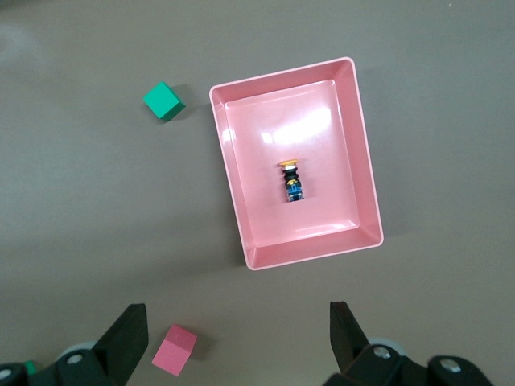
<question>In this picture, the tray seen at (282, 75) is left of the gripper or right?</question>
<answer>Hmm, right.</answer>
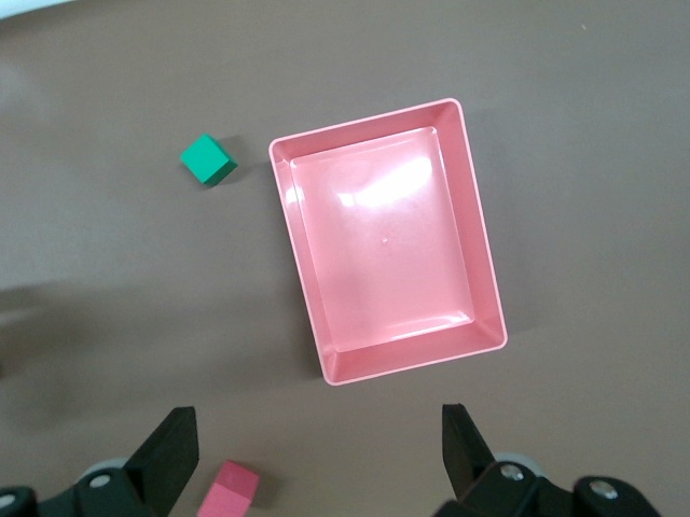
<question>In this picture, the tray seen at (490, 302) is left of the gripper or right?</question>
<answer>Hmm, right.</answer>
